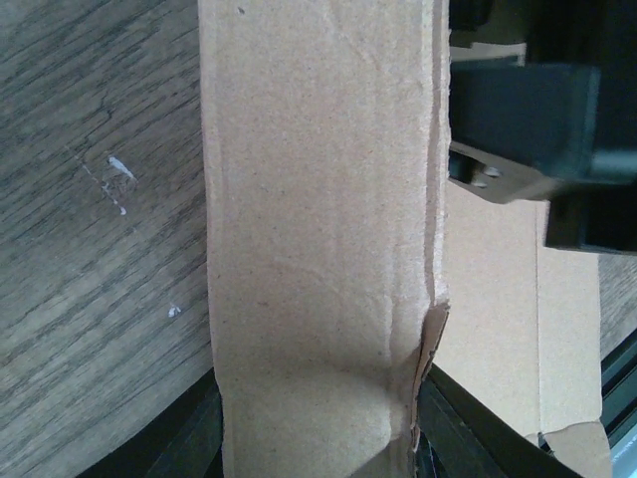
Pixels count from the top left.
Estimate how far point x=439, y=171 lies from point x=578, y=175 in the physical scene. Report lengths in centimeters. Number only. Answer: 2.5
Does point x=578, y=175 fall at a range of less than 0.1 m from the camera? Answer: Yes.
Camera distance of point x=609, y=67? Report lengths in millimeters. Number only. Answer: 67
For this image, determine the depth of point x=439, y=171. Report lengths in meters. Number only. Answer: 0.069
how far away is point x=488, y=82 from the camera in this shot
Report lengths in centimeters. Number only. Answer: 7.5
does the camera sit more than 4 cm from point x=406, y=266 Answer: Yes.
